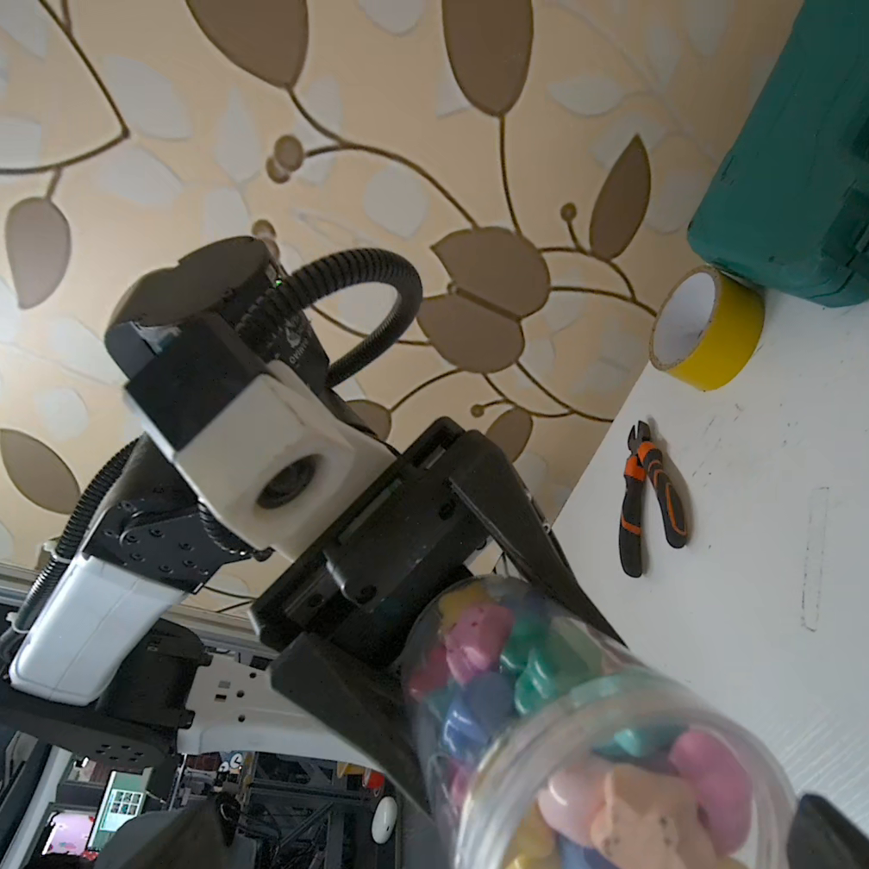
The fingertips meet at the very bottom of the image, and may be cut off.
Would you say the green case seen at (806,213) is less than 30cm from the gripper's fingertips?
No.
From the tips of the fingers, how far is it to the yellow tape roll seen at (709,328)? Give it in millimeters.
roughly 447mm
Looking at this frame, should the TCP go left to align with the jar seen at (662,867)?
No.
